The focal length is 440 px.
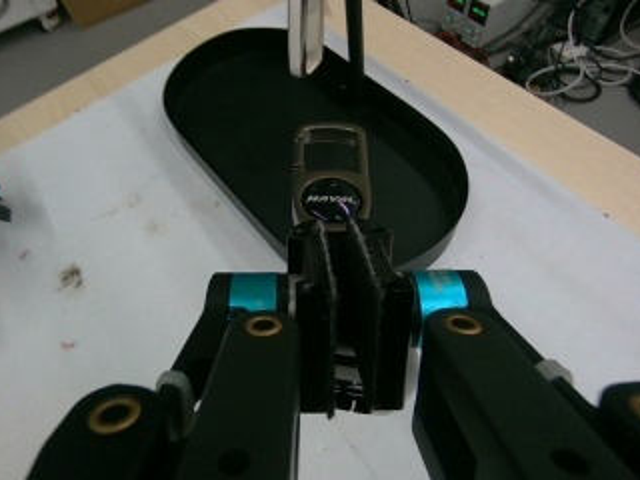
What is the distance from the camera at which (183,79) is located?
1.339 ft

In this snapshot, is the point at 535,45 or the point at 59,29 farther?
the point at 59,29

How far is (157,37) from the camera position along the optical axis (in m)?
0.500

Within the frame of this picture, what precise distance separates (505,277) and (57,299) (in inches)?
12.77

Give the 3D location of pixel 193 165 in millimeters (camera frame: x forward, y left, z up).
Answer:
(370, 110, 65)

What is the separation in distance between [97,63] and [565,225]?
1.581m

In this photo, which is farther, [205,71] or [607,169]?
[205,71]

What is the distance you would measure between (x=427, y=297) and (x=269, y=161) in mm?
299

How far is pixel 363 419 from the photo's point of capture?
263 millimetres

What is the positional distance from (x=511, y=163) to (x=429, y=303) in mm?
307

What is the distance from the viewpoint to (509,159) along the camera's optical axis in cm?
35.6

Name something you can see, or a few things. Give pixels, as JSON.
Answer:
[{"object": "key clip", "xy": [331, 183]}]

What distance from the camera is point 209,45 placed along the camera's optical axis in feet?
1.363

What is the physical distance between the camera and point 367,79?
0.365 meters

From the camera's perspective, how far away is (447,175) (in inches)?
13.48

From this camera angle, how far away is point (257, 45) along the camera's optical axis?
0.430 meters

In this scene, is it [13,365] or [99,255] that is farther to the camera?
[99,255]

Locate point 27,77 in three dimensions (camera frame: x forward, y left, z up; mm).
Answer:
(1428, 1016, 566)
